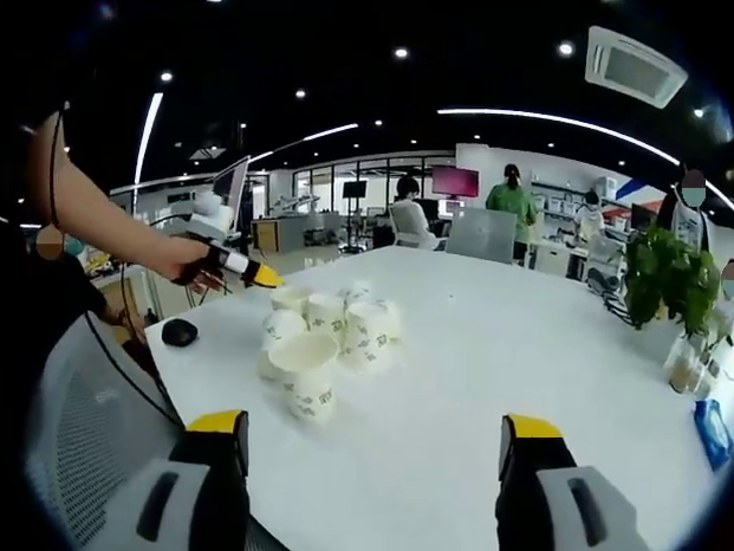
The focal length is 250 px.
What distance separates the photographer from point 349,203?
16.777 ft

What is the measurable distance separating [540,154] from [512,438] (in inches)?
226.21

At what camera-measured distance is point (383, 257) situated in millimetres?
1090

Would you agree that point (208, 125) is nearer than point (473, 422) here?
No

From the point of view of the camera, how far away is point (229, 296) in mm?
628

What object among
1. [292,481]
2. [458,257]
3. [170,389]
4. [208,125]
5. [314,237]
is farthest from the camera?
[314,237]

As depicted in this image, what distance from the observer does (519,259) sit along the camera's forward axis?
2314 mm

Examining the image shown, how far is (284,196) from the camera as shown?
5.435 meters

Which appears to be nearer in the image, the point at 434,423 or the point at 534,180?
the point at 434,423

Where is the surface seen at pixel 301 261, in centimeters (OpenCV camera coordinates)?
(-112.3, -24.3, 422.3)

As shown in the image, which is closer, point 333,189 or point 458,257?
point 458,257

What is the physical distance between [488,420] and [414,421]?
0.090m

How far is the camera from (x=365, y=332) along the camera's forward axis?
1.052 ft

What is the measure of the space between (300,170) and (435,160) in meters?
3.231

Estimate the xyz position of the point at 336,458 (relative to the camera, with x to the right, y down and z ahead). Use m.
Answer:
(-0.031, 0.176, 0.194)

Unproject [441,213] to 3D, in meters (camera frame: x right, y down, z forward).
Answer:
(0.968, -0.826, 3.110)

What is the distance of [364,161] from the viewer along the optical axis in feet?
18.101

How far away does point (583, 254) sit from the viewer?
2003mm

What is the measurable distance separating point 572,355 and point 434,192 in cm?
294.6

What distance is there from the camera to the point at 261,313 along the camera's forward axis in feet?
1.700

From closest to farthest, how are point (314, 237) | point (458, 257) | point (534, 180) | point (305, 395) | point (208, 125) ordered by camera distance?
point (305, 395), point (458, 257), point (208, 125), point (534, 180), point (314, 237)

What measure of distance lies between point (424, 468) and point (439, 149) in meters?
6.178

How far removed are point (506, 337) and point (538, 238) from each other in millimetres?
2723
